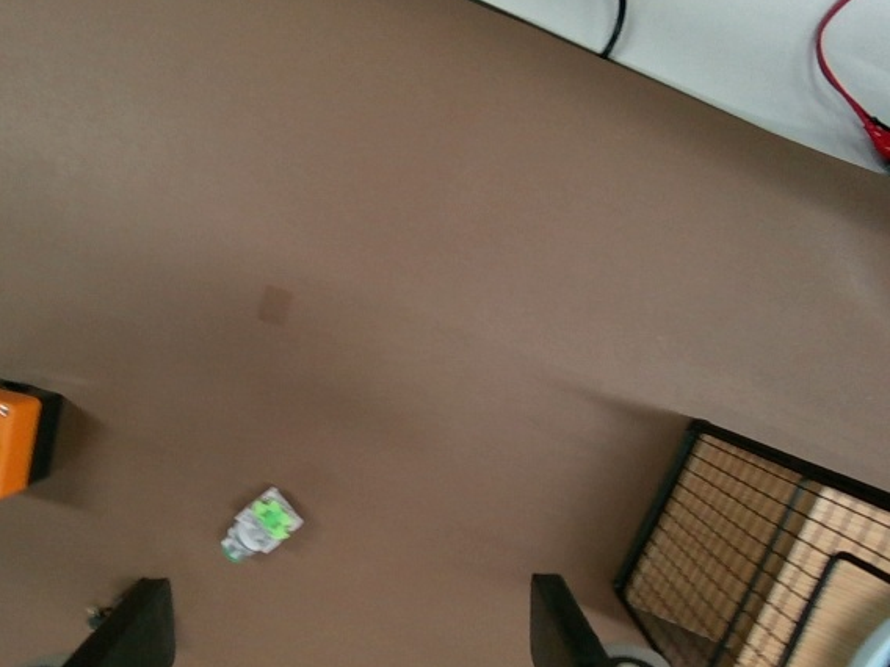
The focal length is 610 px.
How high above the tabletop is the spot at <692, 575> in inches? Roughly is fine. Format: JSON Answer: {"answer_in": 2}
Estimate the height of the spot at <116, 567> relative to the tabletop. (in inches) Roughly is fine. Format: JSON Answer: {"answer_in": 0}
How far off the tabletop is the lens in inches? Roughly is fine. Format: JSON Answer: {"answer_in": 20}
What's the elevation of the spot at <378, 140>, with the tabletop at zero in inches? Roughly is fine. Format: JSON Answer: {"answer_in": 0}
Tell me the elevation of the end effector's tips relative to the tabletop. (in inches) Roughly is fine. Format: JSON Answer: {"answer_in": 13}
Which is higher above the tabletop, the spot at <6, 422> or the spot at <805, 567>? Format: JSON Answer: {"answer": "spot at <805, 567>"}
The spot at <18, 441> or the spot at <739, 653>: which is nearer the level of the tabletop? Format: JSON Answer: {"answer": "spot at <18, 441>"}
